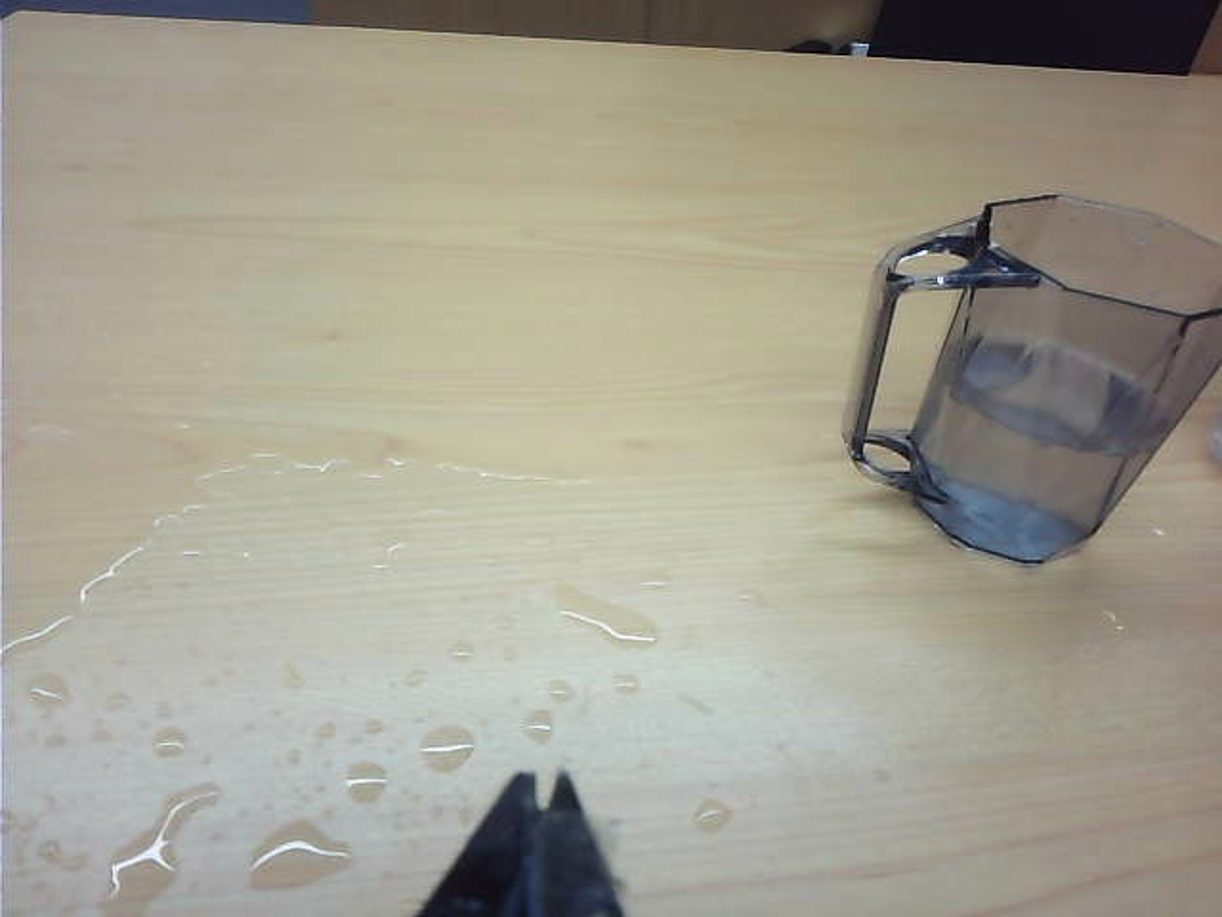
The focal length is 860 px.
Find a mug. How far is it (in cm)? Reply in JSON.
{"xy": [1032, 383], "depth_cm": 25.9}
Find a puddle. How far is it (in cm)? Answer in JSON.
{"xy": [306, 671], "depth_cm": 24.5}
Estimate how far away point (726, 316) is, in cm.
42.7
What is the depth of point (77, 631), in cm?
24.9
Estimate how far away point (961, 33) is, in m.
1.320
